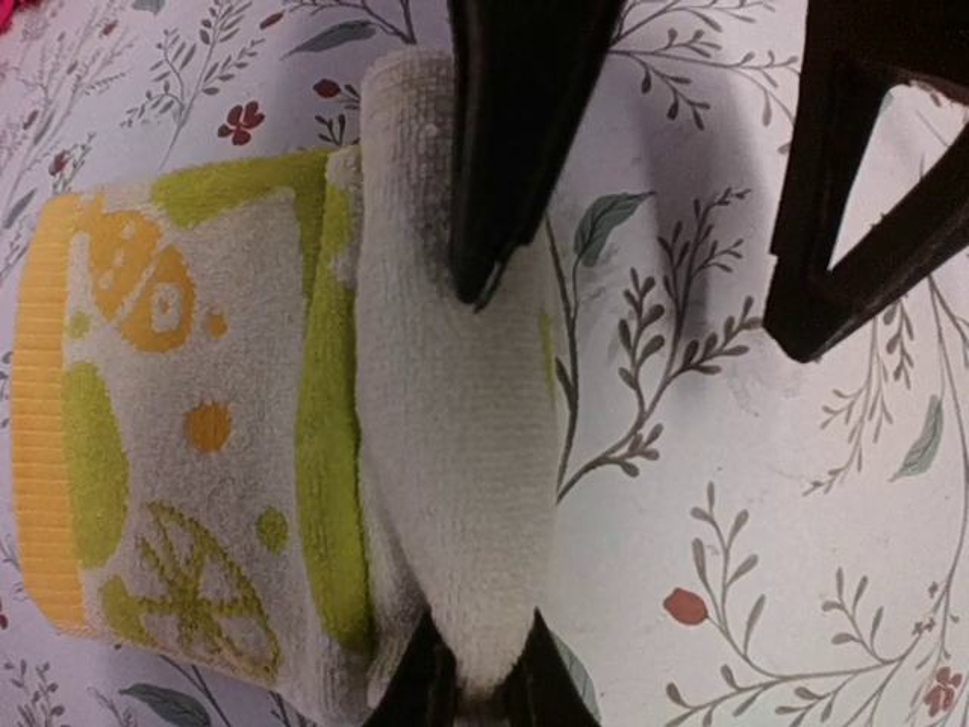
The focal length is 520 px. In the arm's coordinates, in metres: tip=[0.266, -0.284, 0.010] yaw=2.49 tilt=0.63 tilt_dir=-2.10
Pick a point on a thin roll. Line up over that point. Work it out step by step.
Thin roll: at (456, 502)
Where the gripper would land: (482, 617)
Gap right in the picture ≈ -0.002 m
Gap up in the picture ≈ 0.026 m
Picture right, in the arm's axes = (cos(yaw), sin(yaw)) = (cos(2.49), sin(2.49)) = (-0.795, 0.606)
Picture up, in the arm's axes = (-sin(yaw), cos(yaw)) = (-0.606, -0.795)
Move = gap right · picture right + gap up · picture up = -0.002 · (-0.795, 0.606) + 0.026 · (-0.606, -0.795) = (-0.014, -0.022) m
Target = tip + move = (0.266, -0.284) + (-0.014, -0.022) = (0.252, -0.306) m
Distance to move = √((-0.014)² + (-0.022)²) = 0.026 m
Lined up to begin with (within 0.02 m)? 0.026 ≥ 0.02, so no
